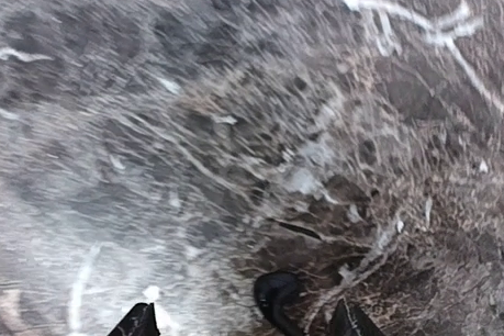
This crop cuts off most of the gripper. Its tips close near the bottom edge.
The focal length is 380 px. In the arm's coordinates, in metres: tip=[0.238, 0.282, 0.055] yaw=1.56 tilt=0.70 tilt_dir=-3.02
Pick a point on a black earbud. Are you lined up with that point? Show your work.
Black earbud: pixel (277, 289)
Spot straight below the gripper: (257, 293)
Error right in the image ≈ 0.007 m
Error up in the image ≈ 0.002 m
Image right, in the arm's axes = (cos(yaw), sin(yaw)) = (cos(1.56), sin(1.56)) = (0.011, 1.000)
Image up, in the arm's axes = (-sin(yaw), cos(yaw)) = (-1.000, 0.011)
Move = error right × image right + error up × image up = 0.007 × (0.011, 1.000) + 0.002 × (-1.000, 0.011) = (-0.002, 0.007) m
Goal = tip + move = (0.238, 0.282) + (-0.002, 0.007) = (0.236, 0.289) m
Distance to move = √((-0.002)² + 0.007²) = 0.007 m
Lined up (within 0.02 m)? 0.007 < 0.02, so yes
